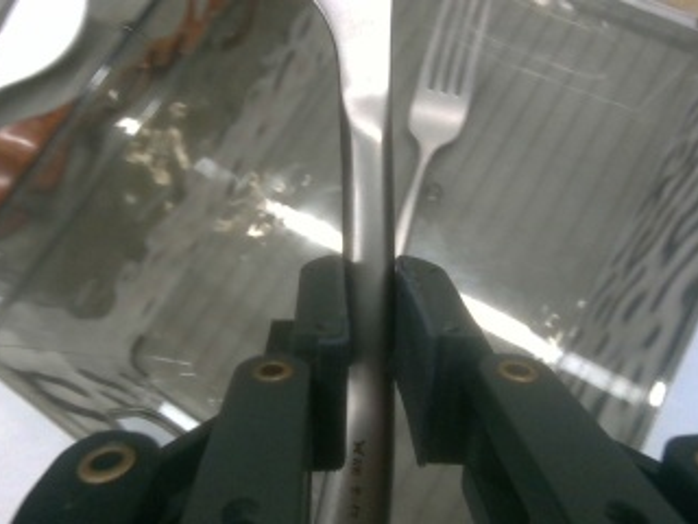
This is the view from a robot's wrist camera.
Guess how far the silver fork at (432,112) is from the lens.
8.4 inches
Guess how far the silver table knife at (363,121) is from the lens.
3.5 inches
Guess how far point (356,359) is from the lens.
3.4 inches
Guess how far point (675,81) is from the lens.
8.4 inches
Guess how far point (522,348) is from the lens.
7.4 inches
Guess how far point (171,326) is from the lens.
7.7 inches
